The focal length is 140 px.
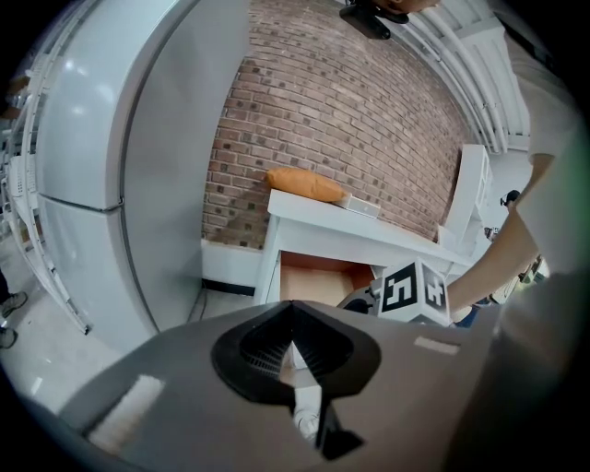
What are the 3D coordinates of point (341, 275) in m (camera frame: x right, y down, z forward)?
(0.167, 0.143, 0.459)

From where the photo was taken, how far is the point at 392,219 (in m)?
0.987

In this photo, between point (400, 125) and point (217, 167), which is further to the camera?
point (400, 125)

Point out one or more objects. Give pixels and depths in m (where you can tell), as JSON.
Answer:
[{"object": "grey refrigerator", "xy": [111, 183]}, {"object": "orange cushion", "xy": [303, 183], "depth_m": 0.605}, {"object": "brick wall", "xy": [350, 121], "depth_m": 0.670}]

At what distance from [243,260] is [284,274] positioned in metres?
0.545

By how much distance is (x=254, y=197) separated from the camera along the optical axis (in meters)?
0.751

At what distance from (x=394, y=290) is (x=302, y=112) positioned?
2.884 ft

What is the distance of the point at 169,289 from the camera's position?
40.4 centimetres

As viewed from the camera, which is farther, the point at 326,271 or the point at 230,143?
the point at 230,143

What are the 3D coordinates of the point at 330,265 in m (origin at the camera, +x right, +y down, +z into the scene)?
(0.121, 0.104, 0.439)

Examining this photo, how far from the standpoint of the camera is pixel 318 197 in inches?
25.42

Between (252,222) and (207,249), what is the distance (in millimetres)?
329

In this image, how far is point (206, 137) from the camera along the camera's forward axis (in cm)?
46.8

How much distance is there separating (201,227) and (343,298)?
0.819 metres

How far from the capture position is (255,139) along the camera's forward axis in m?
0.637

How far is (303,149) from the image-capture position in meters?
0.699

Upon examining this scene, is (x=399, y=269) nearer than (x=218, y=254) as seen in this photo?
Yes

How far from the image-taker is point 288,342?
0.098 meters
